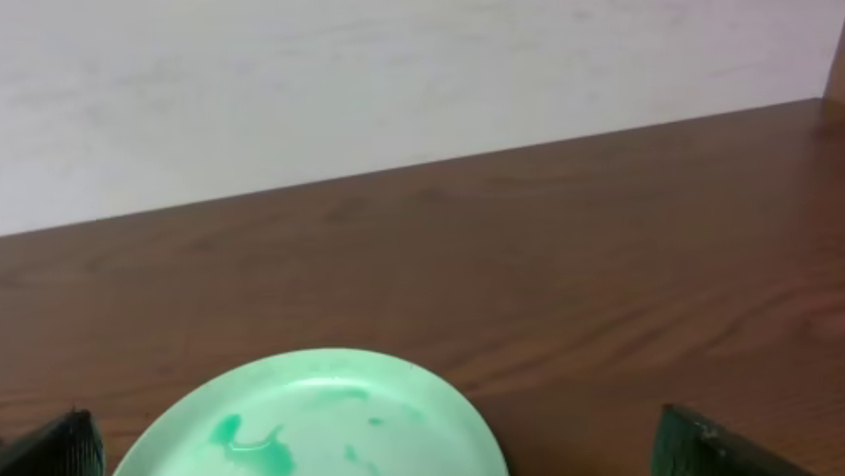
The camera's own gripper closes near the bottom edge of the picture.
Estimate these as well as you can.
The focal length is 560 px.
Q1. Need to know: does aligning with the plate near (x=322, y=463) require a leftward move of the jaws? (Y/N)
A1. Y

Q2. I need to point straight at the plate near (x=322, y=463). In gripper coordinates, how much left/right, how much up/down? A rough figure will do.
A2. The gripper should go 2 centimetres to the left and 15 centimetres down.

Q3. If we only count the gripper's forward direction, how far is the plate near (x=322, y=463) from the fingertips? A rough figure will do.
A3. 15 centimetres from the fingertips.

